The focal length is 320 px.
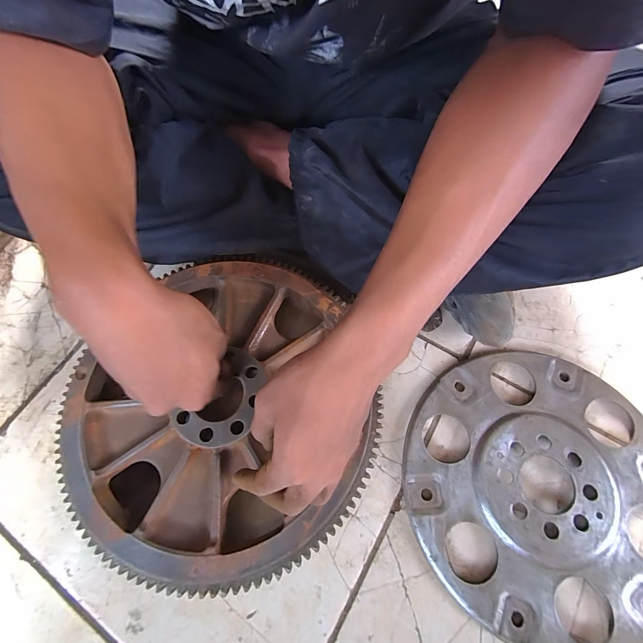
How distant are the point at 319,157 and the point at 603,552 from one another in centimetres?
45.2

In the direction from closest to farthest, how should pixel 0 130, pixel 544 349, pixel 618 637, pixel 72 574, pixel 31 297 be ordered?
pixel 0 130
pixel 618 637
pixel 72 574
pixel 544 349
pixel 31 297

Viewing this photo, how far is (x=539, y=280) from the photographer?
0.256 meters

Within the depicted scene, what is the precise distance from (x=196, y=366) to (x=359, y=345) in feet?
0.379

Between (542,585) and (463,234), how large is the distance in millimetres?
317

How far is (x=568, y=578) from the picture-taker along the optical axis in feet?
0.942

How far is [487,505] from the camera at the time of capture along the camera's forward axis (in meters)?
0.306

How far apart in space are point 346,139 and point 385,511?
1.237ft

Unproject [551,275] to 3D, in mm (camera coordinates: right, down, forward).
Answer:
(181, -37, 250)

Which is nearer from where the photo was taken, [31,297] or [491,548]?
[491,548]

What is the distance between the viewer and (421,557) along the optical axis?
11.79 inches

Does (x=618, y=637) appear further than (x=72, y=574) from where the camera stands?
No

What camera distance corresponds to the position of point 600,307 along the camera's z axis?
394 mm

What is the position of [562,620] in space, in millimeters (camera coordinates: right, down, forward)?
(206, 255, 275)

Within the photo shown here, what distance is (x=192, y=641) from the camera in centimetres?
28.2

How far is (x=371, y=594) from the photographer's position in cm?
29.0

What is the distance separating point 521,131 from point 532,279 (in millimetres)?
117

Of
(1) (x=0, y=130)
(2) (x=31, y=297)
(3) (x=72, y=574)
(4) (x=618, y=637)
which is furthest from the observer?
(2) (x=31, y=297)

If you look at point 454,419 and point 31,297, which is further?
point 31,297

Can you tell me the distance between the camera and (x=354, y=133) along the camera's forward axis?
32.0cm

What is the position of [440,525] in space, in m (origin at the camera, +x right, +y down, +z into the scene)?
(0.112, 0.192, 0.302)

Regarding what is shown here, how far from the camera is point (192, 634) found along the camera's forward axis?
283 millimetres

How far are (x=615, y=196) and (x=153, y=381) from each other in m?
0.338
